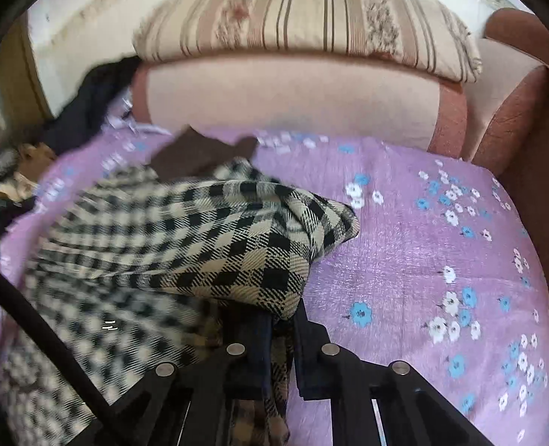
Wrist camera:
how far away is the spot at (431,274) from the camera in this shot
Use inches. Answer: The spot at (431,274) sits about 8.0 in away.
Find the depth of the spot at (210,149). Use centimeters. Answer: Close to 32.3 cm.
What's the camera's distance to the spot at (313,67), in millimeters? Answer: It's about 346 mm away.
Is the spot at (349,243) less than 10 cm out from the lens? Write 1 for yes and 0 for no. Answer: 0
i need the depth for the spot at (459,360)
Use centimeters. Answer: About 13.8 cm from the camera.
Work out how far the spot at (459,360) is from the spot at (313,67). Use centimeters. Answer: roughly 47.6 cm
